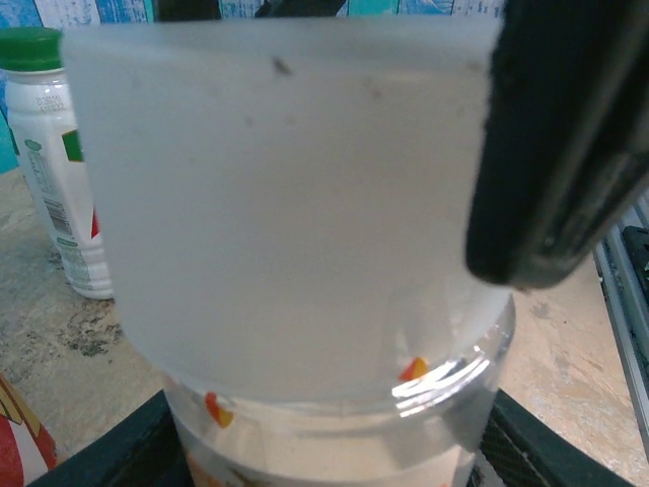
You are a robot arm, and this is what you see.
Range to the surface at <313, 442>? Approximately 40 millimetres
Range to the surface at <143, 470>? Approximately 59 millimetres
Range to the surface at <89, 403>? Approximately 263 millimetres
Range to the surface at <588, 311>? Approximately 356 millimetres
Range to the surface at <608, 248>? Approximately 458 millimetres
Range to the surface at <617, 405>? Approximately 282 millimetres
